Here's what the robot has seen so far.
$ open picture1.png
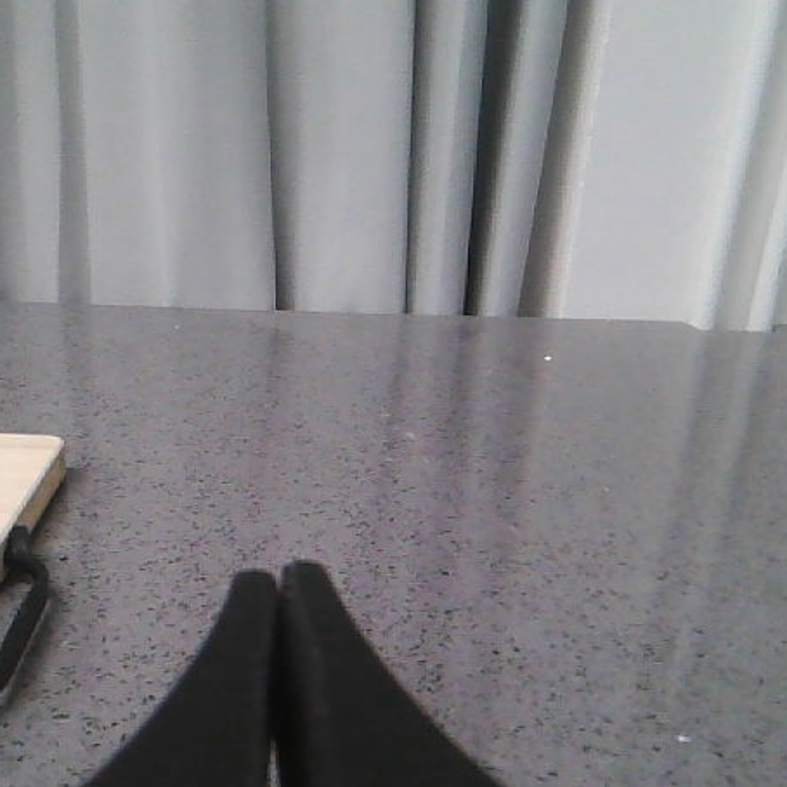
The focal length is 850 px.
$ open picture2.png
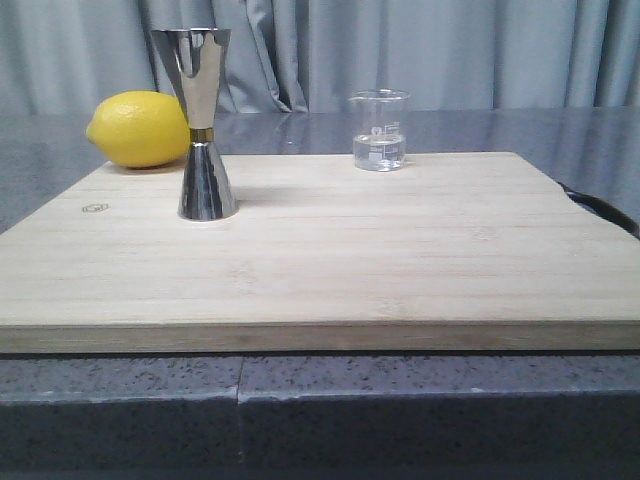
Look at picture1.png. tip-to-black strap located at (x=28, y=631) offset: left: 3.2 inches, down: 3.8 inches, forward: 5.2 inches
